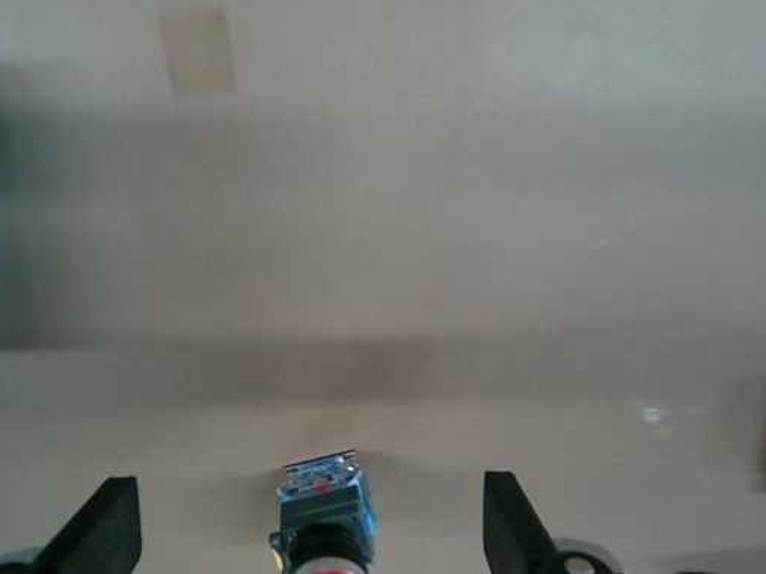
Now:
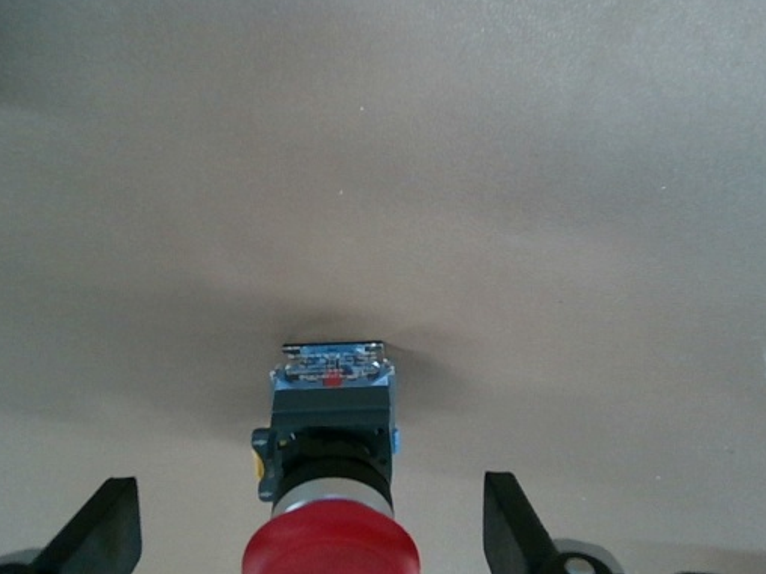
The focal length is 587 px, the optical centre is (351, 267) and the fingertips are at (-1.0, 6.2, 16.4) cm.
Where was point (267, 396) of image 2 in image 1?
[276, 509]
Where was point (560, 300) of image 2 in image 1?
[473, 396]
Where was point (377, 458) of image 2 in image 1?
[355, 540]
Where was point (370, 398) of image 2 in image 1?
[347, 496]
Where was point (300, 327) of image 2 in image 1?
[295, 451]
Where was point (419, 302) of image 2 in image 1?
[373, 417]
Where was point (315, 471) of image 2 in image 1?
[310, 555]
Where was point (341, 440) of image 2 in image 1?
[328, 531]
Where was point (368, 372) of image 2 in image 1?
[345, 476]
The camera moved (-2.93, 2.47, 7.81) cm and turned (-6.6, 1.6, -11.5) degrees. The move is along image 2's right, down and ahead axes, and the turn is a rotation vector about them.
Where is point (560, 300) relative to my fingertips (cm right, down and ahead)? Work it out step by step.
Match in image 1: (473, 396)
Lens distortion: small
Corrected for the turn = (473, 396) rotated by (6.6, -1.6, 11.5) degrees = (433, 346)
Parallax in x = 433 - 560 = -127 px
Pixels from centre = 433 - 351 = 82 px
Depth = (focal length · move right - pixels from centre · move ahead) / parallax = (587 · (-2.93) - 82 · 7.81) / (-127) = (-1719.91 - 640.42) / (-127) = -2360.33 / (-127) = 18.6 cm
Right of the camera = (x - centre x) · depth / focal length = (560 - 351) · 18.6 / 587 = 6.6 cm
Down from the camera = (y - centre y) · depth / focal length = (300 - 267) · 18.6 / 587 = 1.0 cm
Offset = (right, down, depth) - fingertips = (6.6, 1.0, 18.6) - (-1.0, 6.2, 16.4) = (7.6, -5.2, 2.2) cm
Would closing now pinch that exact spot? no
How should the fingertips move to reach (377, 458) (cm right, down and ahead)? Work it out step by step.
Match in image 1: (355, 540)
Lens distortion: small
Corrected for the turn = (355, 540) rotated by (6.6, -1.6, 11.5) degrees = (293, 456)
Parallax in x = 293 - 377 = -84 px
Pixels from centre = 293 - 351 = -58 px
Depth = (focal length · move right - pixels from centre · move ahead) / parallax = (587 · (-2.93) - (-58) · 7.81) / (-84) = (-1719.91 - (-452.98)) / (-84) = -1266.93 / (-84) = 15.1 cm
Right of the camera = (x - centre x) · depth / focal length = (377 - 351) · 15.1 / 587 = 0.7 cm
Down from the camera = (y - centre y) · depth / focal length = (458 - 267) · 15.1 / 587 = 4.9 cm
Offset = (right, down, depth) - fingertips = (0.7, 4.9, 15.1) - (-1.0, 6.2, 16.4) = (1.7, -1.3, -1.3) cm
Would closing now pinch that exact spot? maybe
